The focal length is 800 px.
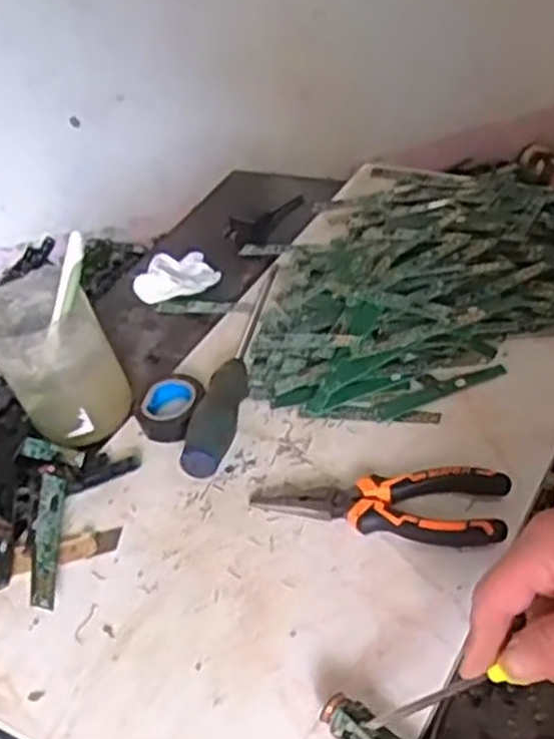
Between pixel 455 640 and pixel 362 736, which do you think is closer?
pixel 362 736

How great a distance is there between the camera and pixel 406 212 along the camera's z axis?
2.229 ft

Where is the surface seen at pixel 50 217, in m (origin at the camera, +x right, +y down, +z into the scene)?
(-0.367, -0.242, 1.429)

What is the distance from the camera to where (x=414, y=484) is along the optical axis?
1.587 ft

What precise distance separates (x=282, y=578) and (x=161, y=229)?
109.2 cm

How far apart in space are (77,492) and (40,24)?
90.5cm

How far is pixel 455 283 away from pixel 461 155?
84.0 centimetres

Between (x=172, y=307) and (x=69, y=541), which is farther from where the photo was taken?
(x=172, y=307)

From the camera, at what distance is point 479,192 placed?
0.679m

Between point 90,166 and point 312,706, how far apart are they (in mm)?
1144

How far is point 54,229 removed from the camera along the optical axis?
1440 millimetres

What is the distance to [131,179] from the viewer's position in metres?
1.417

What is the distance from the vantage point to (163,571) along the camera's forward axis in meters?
0.488

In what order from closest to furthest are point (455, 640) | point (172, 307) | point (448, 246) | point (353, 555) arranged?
point (455, 640) < point (353, 555) < point (448, 246) < point (172, 307)

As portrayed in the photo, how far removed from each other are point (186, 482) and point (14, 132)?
960 mm

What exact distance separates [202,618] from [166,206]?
1090mm

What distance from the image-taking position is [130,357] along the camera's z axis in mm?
675

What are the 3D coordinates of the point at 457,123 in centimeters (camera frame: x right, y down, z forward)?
(30.2, -39.9, 136.6)

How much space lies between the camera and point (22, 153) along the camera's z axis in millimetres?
1358

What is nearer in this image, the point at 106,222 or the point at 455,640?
the point at 455,640

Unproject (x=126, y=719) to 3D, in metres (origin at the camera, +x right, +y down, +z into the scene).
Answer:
(-0.079, 0.184, 0.414)

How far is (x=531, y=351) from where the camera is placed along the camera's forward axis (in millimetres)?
569

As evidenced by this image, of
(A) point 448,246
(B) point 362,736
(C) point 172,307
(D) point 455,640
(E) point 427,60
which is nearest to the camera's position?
(B) point 362,736
